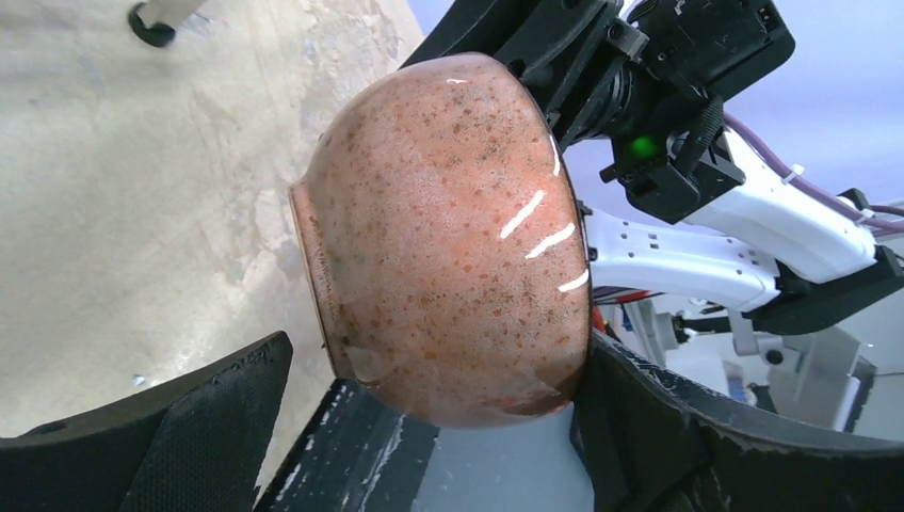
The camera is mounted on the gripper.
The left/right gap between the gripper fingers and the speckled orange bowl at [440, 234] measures 0.4 centimeters right.
